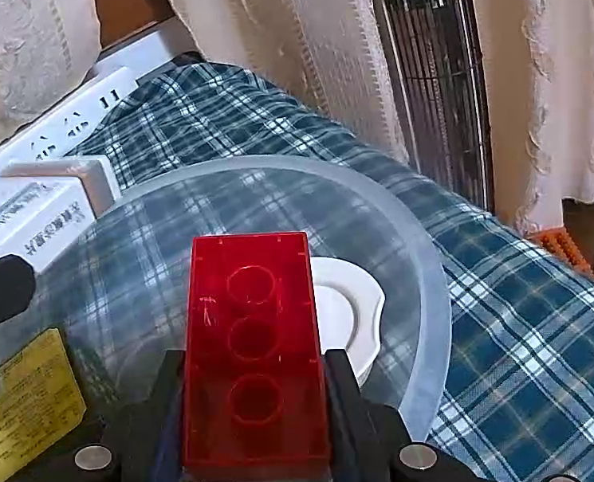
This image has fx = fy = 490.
<question>Looking at this photo, what's the depth of pixel <210, 11>?</question>
<answer>About 51.3 cm.</answer>
<question>Looking at this photo, what's the depth of pixel <534, 319>?</question>
<answer>About 16.2 cm.</answer>
<question>Looking at this photo, what's the depth of pixel <25, 67>?</question>
<answer>About 37.2 cm.</answer>
